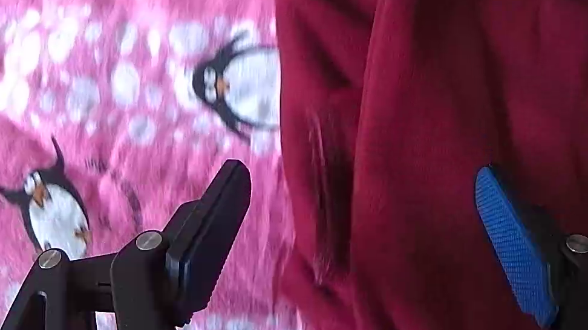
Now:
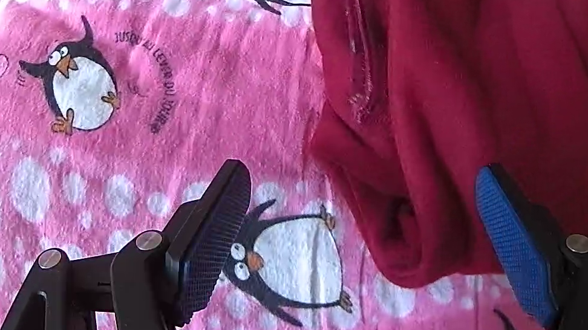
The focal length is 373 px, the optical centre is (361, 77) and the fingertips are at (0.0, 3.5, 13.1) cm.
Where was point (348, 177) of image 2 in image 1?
[317, 312]
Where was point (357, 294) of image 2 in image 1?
out of view
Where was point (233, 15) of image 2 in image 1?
[200, 141]
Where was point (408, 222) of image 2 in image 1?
out of view
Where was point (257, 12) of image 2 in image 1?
[225, 137]
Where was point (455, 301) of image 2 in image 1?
out of view
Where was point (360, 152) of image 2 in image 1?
[326, 300]
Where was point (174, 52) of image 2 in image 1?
[141, 185]
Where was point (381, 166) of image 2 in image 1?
[346, 312]
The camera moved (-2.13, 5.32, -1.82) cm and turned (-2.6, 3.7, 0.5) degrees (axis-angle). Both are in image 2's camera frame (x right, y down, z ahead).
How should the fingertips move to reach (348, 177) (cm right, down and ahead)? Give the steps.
In image 1: (317, 312)
Lens distortion: too large to triangulate
Depth ≈ 15.6 cm
Right of the camera = (x - centre x) · depth / focal length = (348 - 361) · 15.6 / 373 = -0.5 cm
Down from the camera = (y - centre y) · depth / focal length = (177 - 77) · 15.6 / 373 = 4.2 cm
Offset = (right, down, depth) - fingertips = (-0.5, 4.2, 15.6) - (0.0, 3.5, 13.1) = (-0.5, 0.7, 2.5) cm
Between the fingers? no
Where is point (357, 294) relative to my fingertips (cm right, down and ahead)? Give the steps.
In image 1: out of view, so can't triangulate
Depth ≈ 13.9 cm
Right of the camera ≈ -0.2 cm
Down from the camera ≈ 9.2 cm
Offset = (right, down, depth) - fingertips = (-0.2, 9.2, 13.9) - (0.0, 3.5, 13.1) = (-0.2, 5.7, 0.8) cm
Between the fingers? no
